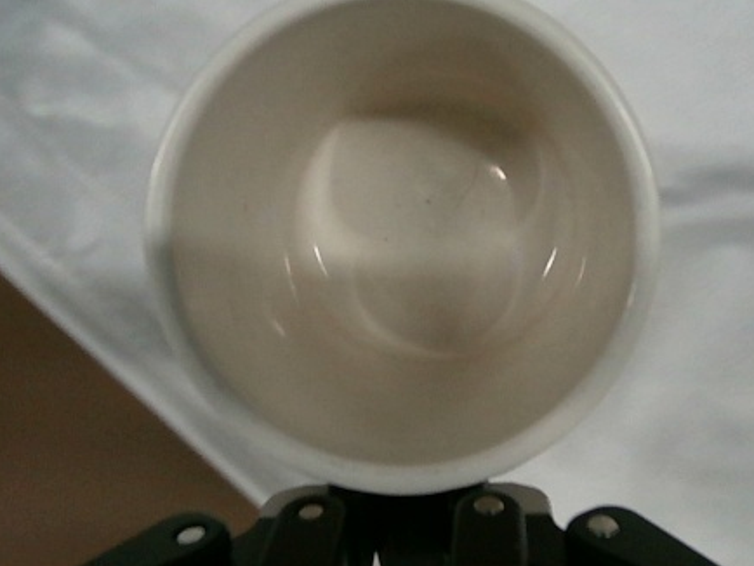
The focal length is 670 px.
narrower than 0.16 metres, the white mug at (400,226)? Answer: yes
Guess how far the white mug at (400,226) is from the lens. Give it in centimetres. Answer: approx. 17.5 centimetres
